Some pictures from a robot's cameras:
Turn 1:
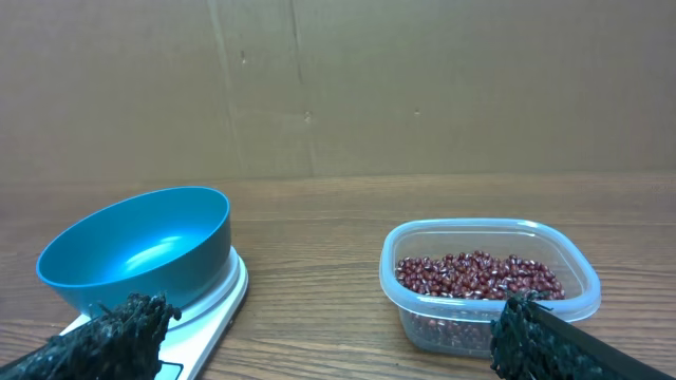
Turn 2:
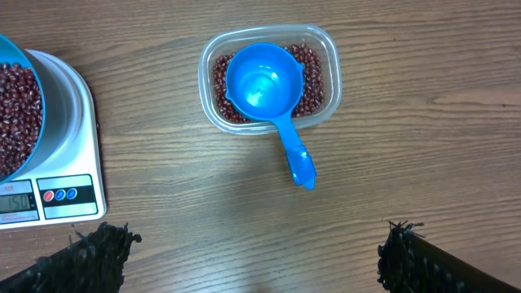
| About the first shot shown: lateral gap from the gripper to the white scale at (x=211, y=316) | 11.8 cm left |
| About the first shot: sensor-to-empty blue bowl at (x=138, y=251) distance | 39.0 cm |
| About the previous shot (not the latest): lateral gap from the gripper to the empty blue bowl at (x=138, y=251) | 22.6 cm left |
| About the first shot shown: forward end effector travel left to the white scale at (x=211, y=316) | 17.0 cm |
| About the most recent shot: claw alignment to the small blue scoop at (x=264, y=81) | 0.7 cm right, 0.4 cm up |
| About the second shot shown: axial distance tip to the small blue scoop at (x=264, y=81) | 27.3 cm |
